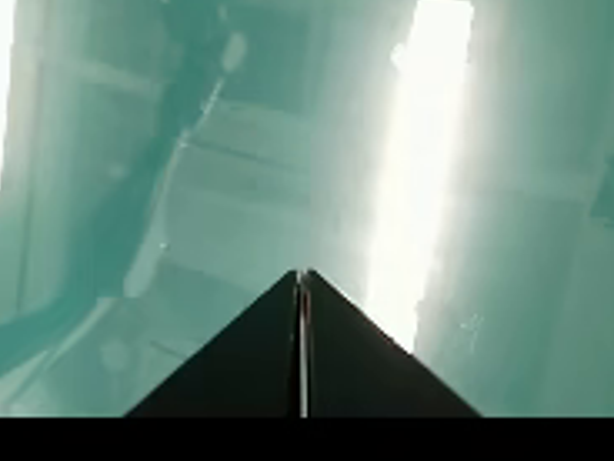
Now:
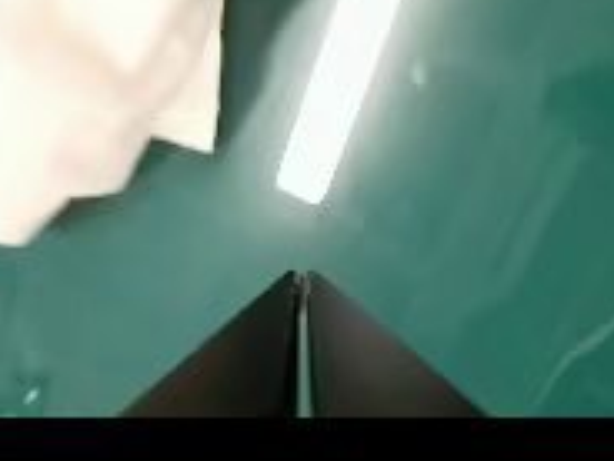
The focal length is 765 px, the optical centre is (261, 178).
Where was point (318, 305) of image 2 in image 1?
on the gripper
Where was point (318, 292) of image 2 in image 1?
on the gripper
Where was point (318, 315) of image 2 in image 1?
on the gripper
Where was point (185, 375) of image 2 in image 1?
on the gripper
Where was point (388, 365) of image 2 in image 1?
on the gripper
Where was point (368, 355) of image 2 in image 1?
on the gripper
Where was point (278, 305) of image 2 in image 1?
on the gripper
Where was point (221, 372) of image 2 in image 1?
on the gripper
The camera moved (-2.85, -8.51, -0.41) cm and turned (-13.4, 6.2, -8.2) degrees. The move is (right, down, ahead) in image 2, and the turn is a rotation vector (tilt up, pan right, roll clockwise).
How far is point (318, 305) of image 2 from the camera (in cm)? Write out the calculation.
Same point in image 1: it moves with the camera, so can't triangulate
Depth by eye ≈ 14.5 cm
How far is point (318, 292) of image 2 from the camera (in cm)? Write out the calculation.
Same point in image 1: it moves with the camera, so can't triangulate
Depth by eye ≈ 15.3 cm
